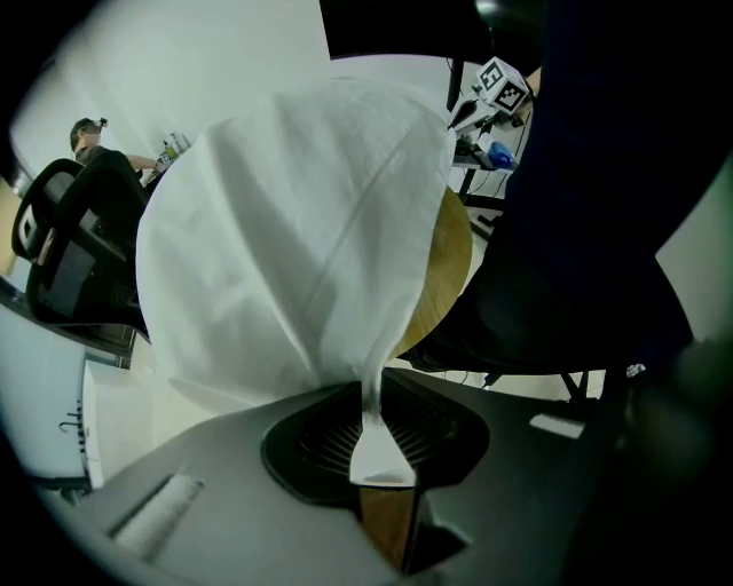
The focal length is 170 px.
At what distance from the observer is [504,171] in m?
0.56

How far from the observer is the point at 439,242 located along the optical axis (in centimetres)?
27.9

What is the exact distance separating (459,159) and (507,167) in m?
0.24

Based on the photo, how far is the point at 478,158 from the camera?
0.58 meters

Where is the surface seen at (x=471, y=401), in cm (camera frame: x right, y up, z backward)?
(4.0, -4.5, -5.5)

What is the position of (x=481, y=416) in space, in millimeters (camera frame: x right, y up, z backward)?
(41, -47, -49)

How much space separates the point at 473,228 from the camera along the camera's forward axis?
3.474 feet

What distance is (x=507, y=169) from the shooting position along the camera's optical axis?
552mm

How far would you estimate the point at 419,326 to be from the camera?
0.23 metres

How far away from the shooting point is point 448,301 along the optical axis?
24.1 centimetres

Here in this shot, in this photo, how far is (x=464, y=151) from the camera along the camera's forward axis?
1.905ft

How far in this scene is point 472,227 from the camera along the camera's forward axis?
1.06m

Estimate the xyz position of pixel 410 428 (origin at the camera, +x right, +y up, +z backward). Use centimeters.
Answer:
(2.2, -7.7, -7.8)
